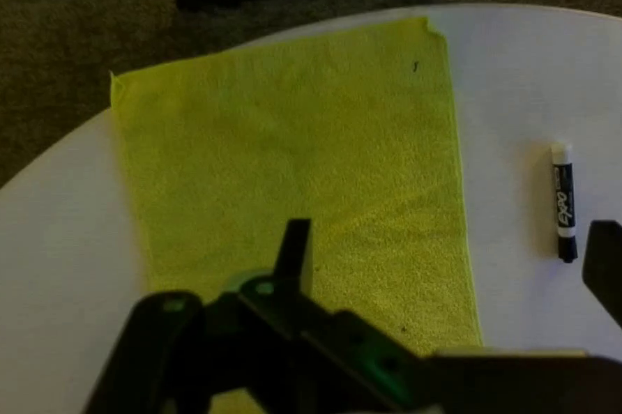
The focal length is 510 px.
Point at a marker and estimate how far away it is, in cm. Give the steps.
Pixel: (565, 204)
Endpoints: (560, 142), (568, 263)
Size in pixels = √((568 - 560)² + (263 - 142)²) = 121 px
Actual size ≈ 12.1 cm
Depth = focal length · actual size / size in pixels = 510 · 12.1 / 121 = 51.0 cm
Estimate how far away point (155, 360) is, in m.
0.091
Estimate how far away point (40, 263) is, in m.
0.495
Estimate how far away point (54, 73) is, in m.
1.185
